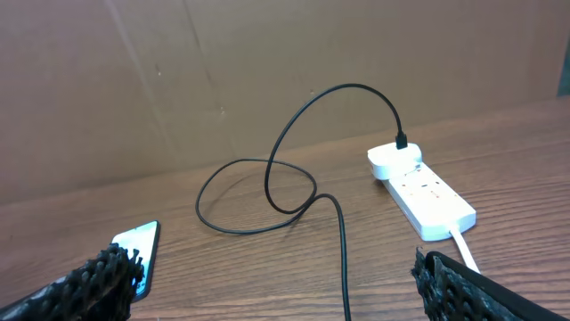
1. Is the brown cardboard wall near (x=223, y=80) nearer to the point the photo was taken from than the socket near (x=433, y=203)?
no
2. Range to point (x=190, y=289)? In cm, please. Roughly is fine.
approx. 34 cm
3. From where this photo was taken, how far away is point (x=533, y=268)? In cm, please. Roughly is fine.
approx. 26 cm
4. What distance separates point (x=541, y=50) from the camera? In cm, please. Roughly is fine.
approx. 53 cm
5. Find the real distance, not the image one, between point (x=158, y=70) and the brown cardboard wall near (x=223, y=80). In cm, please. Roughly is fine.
approx. 13 cm
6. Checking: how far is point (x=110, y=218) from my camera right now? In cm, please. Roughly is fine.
approx. 55 cm
